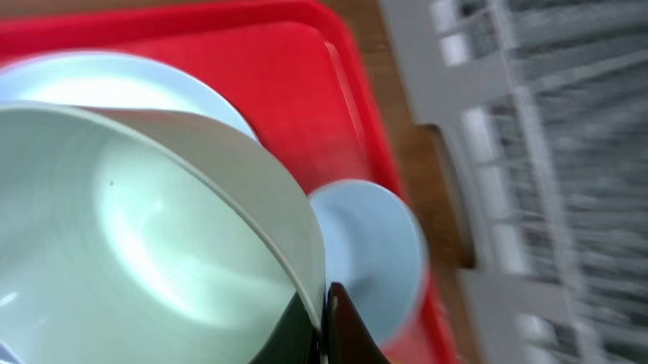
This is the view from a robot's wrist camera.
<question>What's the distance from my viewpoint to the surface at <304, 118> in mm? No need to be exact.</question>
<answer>Roughly 265 millimetres.</answer>
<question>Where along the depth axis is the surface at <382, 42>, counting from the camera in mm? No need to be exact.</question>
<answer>Roughly 304 millimetres.</answer>
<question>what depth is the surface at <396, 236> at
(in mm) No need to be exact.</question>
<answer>Roughly 256 millimetres.</answer>
